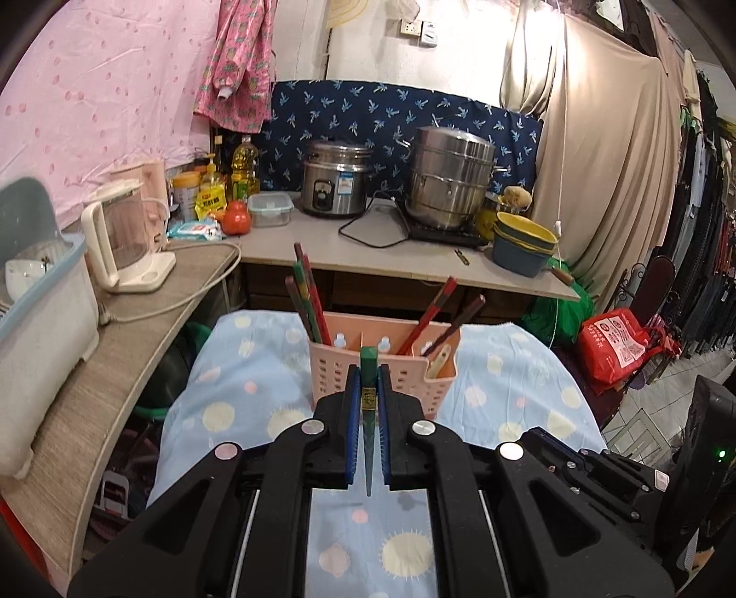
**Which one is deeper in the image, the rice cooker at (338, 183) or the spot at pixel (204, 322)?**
The rice cooker at (338, 183)

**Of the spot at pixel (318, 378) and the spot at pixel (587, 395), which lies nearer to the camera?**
The spot at pixel (318, 378)

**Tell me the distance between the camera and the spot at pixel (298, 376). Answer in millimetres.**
438 mm

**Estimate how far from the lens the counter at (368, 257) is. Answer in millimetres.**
753 mm

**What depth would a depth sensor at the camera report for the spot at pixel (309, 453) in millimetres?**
71 mm

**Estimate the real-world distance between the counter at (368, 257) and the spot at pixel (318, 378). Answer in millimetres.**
465 mm

